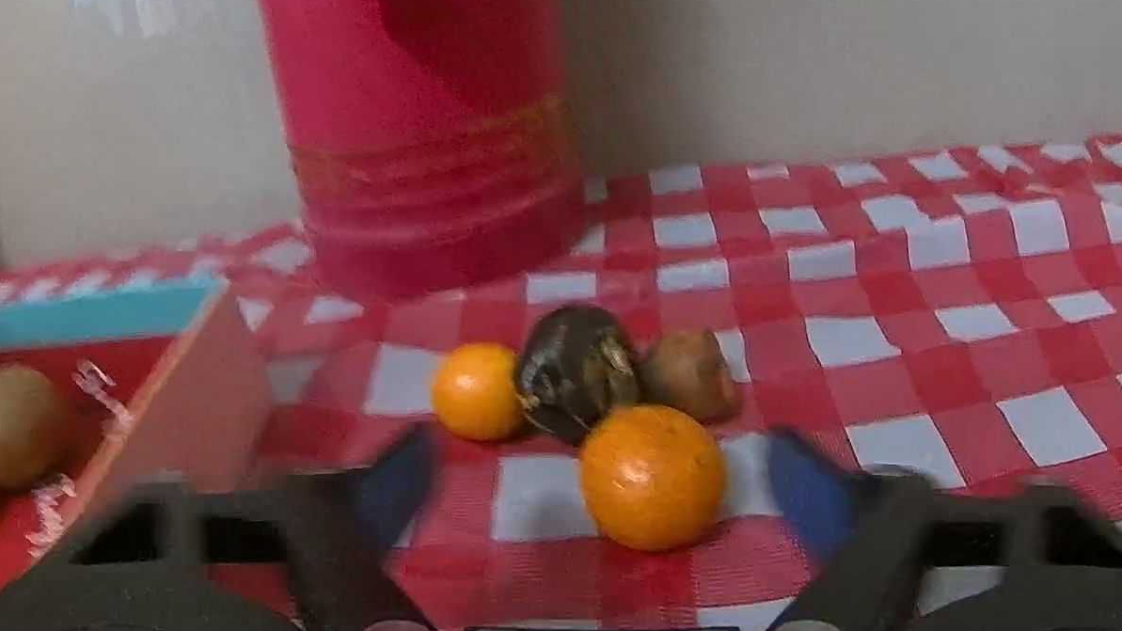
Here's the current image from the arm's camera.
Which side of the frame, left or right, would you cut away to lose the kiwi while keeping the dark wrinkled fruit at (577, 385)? Left.
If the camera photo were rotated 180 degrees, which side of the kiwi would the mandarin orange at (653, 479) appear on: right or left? Left.
